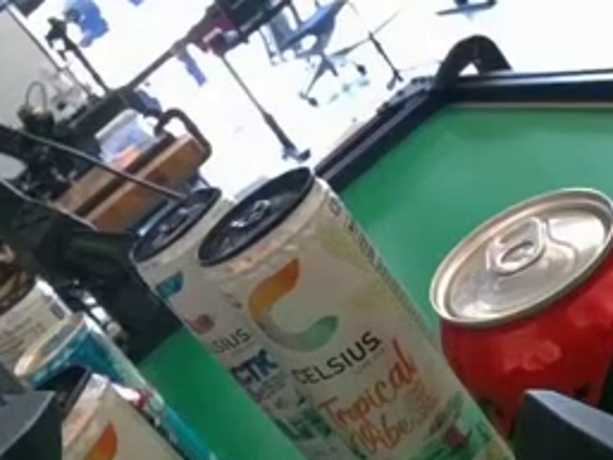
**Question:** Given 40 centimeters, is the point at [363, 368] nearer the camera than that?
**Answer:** yes

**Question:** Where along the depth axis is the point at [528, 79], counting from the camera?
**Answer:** Depth: 68.0 centimeters.

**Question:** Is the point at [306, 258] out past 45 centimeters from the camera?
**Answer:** no

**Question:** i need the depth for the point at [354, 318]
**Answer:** Depth: 28.9 centimeters.

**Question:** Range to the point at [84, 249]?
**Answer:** That's 70.1 centimeters.

